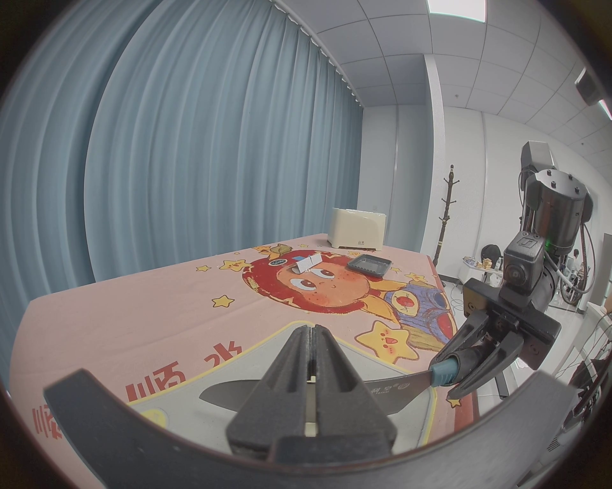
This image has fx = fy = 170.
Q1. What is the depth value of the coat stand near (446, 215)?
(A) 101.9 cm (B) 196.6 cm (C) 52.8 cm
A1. B

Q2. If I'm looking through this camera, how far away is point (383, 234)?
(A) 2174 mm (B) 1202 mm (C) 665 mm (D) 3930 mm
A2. C

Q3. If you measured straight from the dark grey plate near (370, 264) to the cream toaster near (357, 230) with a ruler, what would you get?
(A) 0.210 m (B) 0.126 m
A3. A

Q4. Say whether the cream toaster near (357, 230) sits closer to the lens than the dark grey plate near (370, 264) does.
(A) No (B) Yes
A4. A

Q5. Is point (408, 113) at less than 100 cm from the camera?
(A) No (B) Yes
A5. A

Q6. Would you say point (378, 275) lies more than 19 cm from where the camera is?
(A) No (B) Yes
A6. B

